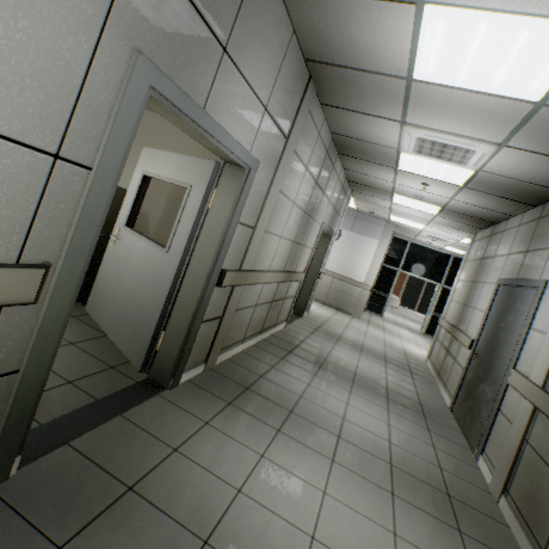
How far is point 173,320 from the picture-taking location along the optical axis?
3.41 m

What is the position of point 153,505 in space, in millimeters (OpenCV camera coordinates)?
(-670, 1243, 2197)

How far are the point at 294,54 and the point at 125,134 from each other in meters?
2.20

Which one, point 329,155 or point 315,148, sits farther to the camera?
point 329,155

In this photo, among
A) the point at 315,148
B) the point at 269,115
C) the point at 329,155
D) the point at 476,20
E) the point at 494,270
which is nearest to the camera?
the point at 476,20

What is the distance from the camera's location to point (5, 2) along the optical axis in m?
1.07

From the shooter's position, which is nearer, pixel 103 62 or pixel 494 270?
pixel 103 62

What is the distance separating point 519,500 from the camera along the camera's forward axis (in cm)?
361

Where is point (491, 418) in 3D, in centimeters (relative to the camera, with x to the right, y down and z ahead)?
(243, 159, 471)

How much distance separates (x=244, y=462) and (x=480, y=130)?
146 inches

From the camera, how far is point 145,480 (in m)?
2.34

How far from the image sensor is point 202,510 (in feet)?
7.60

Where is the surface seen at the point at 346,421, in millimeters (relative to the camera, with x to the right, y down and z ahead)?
(754, 1547, 4359)

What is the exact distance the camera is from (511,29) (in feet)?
7.49

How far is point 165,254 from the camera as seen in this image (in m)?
3.55

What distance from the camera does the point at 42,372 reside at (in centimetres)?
187

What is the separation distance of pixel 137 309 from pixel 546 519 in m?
3.65

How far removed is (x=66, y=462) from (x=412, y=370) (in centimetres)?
723

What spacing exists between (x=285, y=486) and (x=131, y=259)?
2494 mm

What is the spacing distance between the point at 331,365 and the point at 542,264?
3137 millimetres

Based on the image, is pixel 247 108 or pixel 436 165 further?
pixel 436 165

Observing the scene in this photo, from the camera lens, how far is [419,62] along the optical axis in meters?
2.94

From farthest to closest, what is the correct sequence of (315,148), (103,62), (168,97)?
(315,148) > (168,97) > (103,62)
